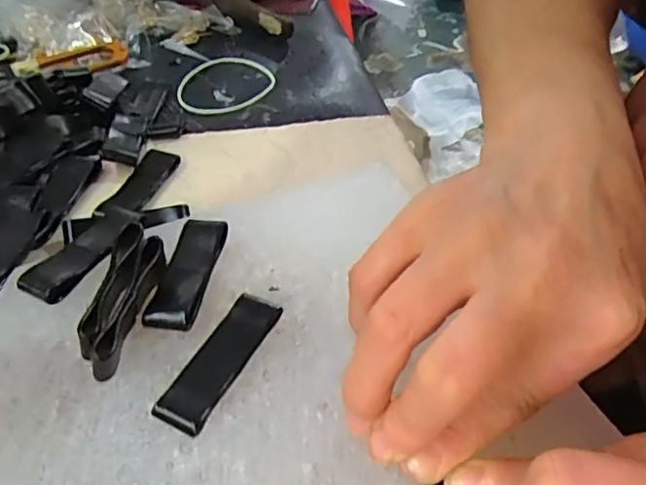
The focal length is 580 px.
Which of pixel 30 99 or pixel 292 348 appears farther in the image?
pixel 30 99

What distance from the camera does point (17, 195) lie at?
0.265 meters

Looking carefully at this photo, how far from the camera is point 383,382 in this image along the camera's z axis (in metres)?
0.172

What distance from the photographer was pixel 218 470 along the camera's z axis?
18.3 cm

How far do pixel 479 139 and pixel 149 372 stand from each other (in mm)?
1622

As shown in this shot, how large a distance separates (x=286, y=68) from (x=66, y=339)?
27.7 centimetres

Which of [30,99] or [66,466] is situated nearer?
[66,466]

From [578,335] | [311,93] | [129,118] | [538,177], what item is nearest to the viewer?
[578,335]

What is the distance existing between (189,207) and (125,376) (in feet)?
0.312

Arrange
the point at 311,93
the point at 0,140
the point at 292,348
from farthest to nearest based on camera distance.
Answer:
the point at 311,93
the point at 0,140
the point at 292,348

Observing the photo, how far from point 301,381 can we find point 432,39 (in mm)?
2208

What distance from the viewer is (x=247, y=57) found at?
426 millimetres

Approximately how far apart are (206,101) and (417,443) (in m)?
0.283

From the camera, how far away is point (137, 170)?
29.6cm

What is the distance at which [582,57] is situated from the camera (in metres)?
0.240

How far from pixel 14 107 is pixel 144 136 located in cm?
6.7

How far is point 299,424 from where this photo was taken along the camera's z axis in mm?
195

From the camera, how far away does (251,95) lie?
1.296ft

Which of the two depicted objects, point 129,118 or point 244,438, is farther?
point 129,118

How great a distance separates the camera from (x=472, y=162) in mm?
1604

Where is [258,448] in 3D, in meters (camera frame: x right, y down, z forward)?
(-0.021, 0.066, 0.188)

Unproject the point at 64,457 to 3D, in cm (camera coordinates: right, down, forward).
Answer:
(-8.1, 6.7, 18.2)

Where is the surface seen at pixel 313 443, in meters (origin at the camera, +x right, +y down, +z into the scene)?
(-0.003, 0.066, 0.191)
